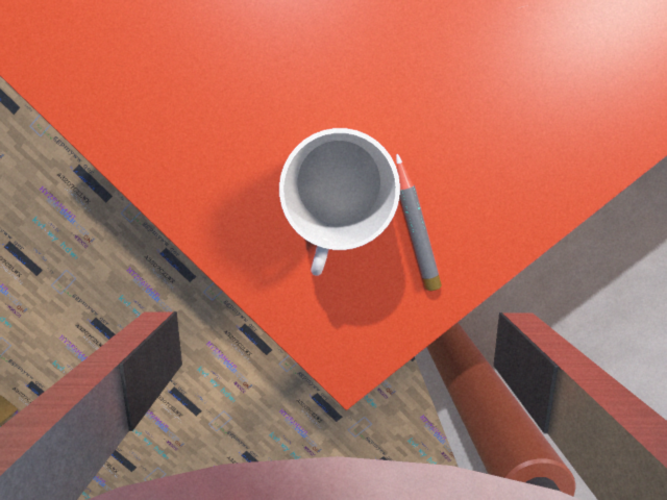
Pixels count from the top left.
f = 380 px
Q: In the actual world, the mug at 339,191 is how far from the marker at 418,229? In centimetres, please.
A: approx. 9.0cm
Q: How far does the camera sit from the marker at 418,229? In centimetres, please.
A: approx. 38.4cm
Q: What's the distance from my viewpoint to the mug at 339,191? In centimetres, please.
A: approx. 38.9cm
